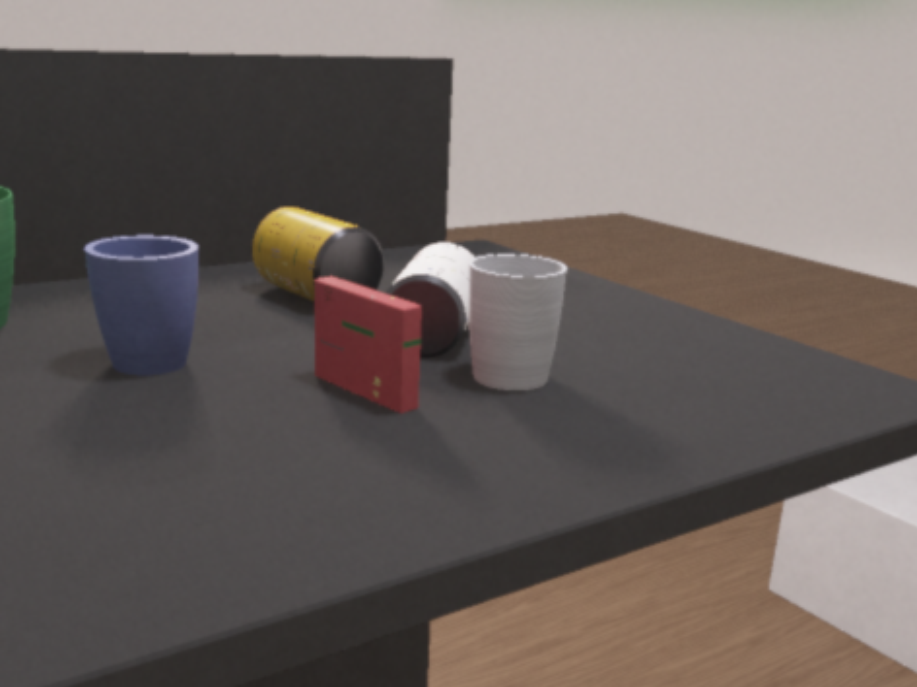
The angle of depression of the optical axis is 17 deg.
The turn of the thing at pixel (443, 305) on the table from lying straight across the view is 82 deg.
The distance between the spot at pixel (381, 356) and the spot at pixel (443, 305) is 108 mm.
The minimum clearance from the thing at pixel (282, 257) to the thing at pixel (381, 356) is 145 mm.
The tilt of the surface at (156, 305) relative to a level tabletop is 84 deg.
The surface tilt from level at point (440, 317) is 90 deg.
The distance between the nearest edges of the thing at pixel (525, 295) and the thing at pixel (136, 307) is 191 mm.
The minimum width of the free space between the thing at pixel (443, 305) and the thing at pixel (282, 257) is 34 mm.
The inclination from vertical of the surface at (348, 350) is 0 deg.
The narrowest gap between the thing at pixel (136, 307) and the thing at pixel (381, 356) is 85 mm.
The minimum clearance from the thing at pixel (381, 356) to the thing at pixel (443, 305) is 55 mm.
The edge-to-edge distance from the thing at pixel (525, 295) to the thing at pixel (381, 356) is 63 mm.
